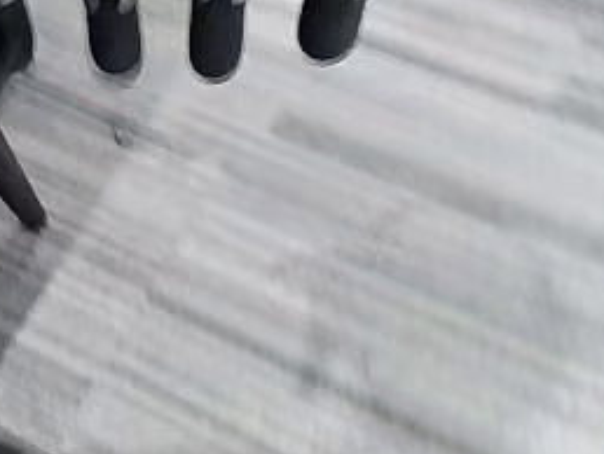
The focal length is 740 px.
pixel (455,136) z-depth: 0.720 metres
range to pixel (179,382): 0.616 metres
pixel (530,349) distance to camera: 0.642 metres
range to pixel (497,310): 0.655 metres
